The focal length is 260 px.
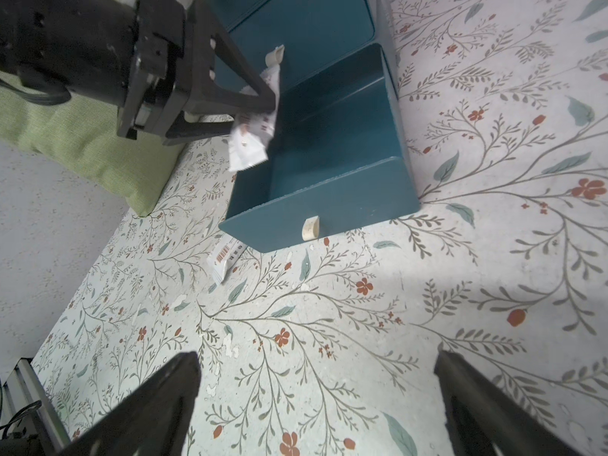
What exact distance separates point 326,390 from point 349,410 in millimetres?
22

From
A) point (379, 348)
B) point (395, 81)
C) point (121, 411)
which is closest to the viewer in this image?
point (121, 411)

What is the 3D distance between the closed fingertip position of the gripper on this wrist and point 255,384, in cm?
16.6

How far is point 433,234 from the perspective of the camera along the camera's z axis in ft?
0.666

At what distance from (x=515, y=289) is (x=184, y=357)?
190 mm

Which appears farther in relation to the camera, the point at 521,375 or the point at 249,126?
the point at 249,126

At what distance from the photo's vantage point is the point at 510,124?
0.210 meters

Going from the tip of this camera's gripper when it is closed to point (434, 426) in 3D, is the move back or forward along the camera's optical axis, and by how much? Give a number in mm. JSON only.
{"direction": "forward", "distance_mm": 57}

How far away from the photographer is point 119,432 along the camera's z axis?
65 mm

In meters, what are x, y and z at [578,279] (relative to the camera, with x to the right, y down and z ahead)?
(0.164, 0.028, 0.143)

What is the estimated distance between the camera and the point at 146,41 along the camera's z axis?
150 mm

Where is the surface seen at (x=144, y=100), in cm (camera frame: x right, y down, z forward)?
(-10.5, -7.9, 17.3)

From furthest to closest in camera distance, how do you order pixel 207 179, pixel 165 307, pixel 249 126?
pixel 207 179 > pixel 165 307 > pixel 249 126

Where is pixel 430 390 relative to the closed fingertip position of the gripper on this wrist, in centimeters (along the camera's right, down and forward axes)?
(7.6, 4.9, 6.6)

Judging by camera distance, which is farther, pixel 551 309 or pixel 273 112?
pixel 273 112

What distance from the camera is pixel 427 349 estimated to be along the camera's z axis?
17.1cm

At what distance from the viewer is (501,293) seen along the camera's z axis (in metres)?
0.161

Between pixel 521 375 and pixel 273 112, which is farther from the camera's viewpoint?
pixel 273 112

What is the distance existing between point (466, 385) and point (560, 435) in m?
0.103

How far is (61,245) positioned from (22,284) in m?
0.096

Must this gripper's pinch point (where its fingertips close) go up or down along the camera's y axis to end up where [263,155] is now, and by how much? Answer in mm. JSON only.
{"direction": "up", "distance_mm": 107}

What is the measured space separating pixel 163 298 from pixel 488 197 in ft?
1.358

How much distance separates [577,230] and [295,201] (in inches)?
7.61

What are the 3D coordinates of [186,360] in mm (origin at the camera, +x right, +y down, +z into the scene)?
(-42, 45, 95)

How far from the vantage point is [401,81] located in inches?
12.24

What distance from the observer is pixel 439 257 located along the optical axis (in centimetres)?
19.2

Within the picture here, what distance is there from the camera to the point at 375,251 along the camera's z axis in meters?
0.225
